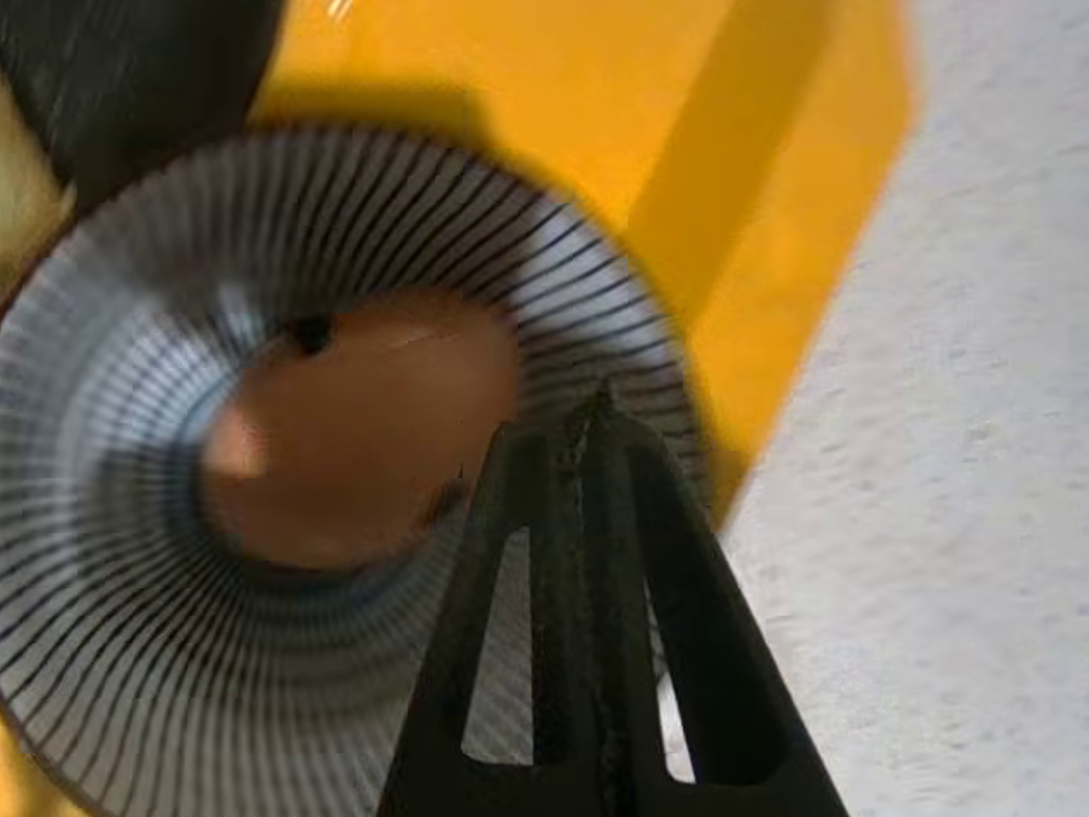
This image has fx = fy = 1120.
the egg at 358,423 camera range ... 7 inches
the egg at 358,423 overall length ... 2 inches
